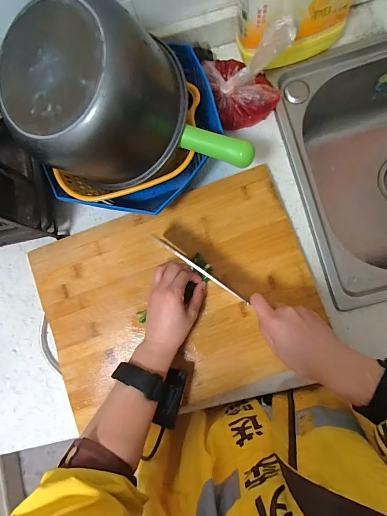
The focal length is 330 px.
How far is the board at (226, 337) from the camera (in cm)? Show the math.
Edge pixels: (57, 351), (309, 268)
Physical size ≈ 38.0 cm
Size in the image = sqrt((309 - 57)^2 + (351 - 268)^2) = 265 px
Depth = focal length * physical size / size in the image = 330 * 38.0 / 265 = 47.3 cm
